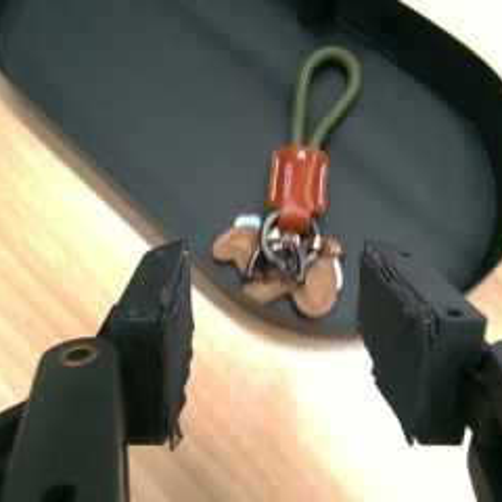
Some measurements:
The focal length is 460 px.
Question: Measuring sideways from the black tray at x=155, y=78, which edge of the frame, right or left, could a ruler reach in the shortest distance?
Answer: left

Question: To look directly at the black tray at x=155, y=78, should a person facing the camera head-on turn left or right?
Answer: right

